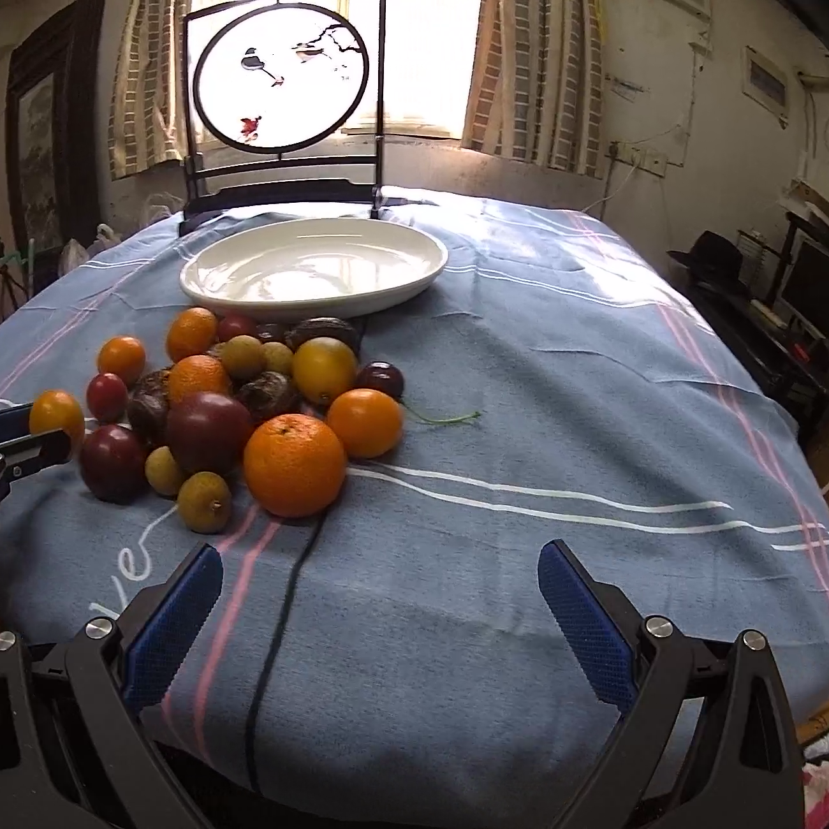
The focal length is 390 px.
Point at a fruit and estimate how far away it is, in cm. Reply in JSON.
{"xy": [364, 418], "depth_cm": 18.2}
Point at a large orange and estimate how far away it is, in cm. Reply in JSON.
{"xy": [293, 464], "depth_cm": 15.4}
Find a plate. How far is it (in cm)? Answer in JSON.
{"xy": [286, 271], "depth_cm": 37.5}
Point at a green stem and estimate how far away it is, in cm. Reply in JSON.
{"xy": [474, 416], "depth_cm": 22.1}
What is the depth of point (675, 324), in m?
0.318
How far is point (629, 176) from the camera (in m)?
0.907
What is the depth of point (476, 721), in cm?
9.9
